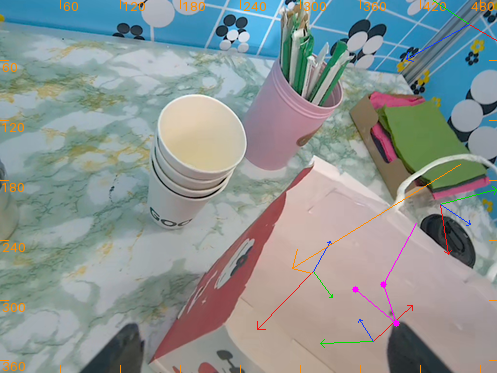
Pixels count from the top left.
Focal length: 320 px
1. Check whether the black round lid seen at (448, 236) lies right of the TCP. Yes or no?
yes
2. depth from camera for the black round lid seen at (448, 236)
454 mm
